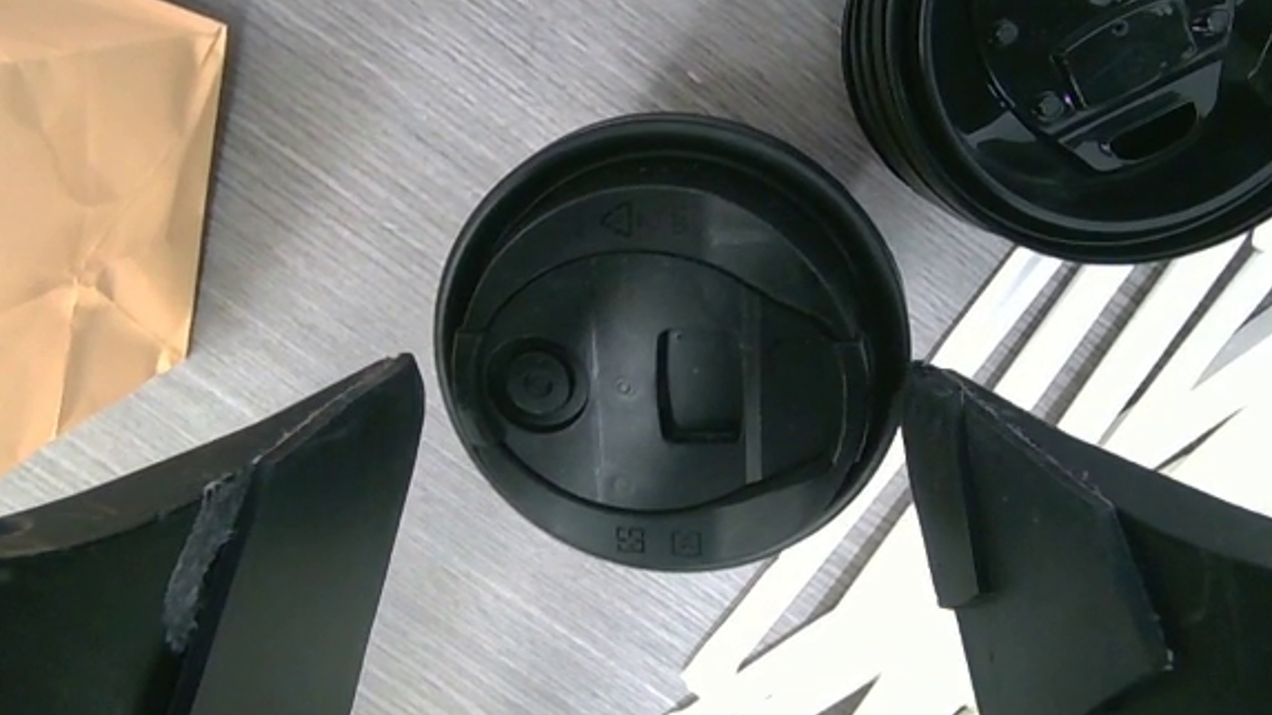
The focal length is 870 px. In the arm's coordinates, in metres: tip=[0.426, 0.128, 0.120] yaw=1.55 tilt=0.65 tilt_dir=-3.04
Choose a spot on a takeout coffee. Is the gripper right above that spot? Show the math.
Takeout coffee: pixel (671, 340)
Spot straight below the gripper: (661, 388)
Error right in the picture ≈ 0.003 m
Error up in the picture ≈ 0.011 m
Picture right, in the arm's axes = (cos(yaw), sin(yaw)) = (cos(1.55), sin(1.55)) = (0.021, 1.000)
Picture up, in the arm's axes = (-sin(yaw), cos(yaw)) = (-1.000, 0.021)
Move = error right * picture right + error up * picture up = 0.003 * (0.021, 1.000) + 0.011 * (-1.000, 0.021) = (-0.011, 0.003) m
New position = tip + move = (0.426, 0.128) + (-0.011, 0.003) = (0.415, 0.131) m
Length of the move = sqrt((-0.011)^2 + 0.003^2) = 0.011 m
Lined up (within 0.02 m)? 0.011 < 0.02, so yes
